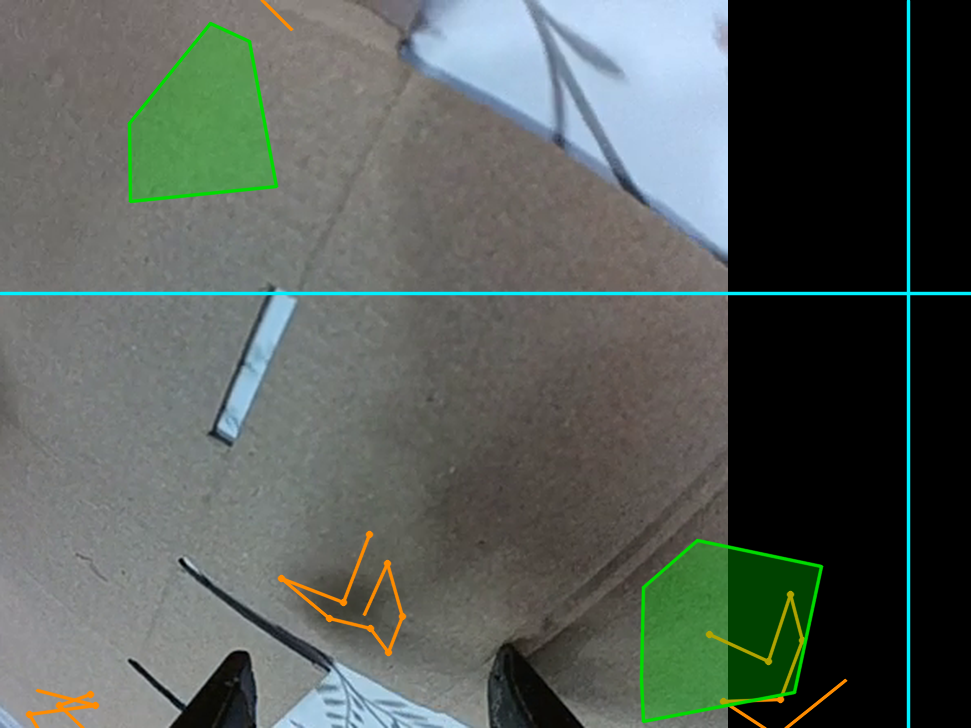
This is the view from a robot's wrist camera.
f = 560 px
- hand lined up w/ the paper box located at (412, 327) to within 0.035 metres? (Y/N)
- N.
